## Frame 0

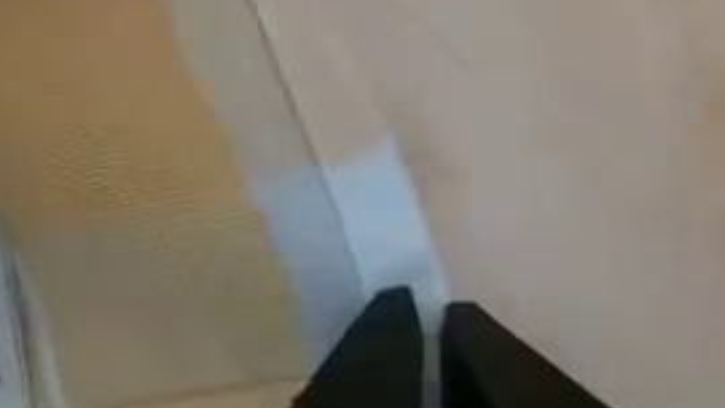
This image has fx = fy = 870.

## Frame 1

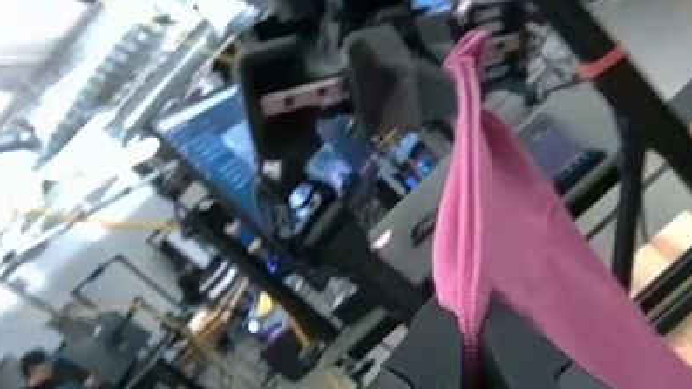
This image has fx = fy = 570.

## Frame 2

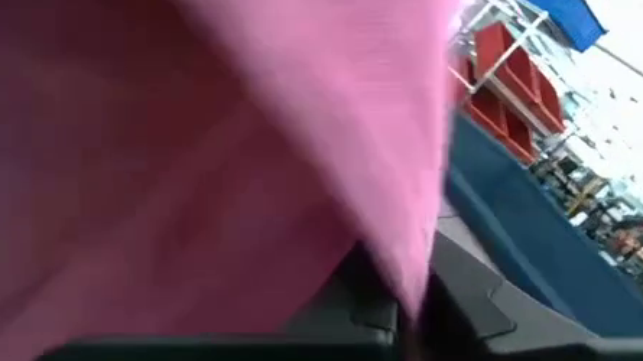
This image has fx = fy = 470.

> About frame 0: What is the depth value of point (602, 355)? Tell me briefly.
Maybe 11.2 cm.
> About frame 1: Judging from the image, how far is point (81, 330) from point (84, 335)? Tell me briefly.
About 6.0 cm apart.
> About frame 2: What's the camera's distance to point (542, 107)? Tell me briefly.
Around 298.2 cm.
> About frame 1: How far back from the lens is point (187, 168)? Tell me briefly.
Roughly 100.3 cm from the viewpoint.
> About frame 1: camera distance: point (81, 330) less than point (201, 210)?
no
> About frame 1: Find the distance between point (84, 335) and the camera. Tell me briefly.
Around 407.9 cm.
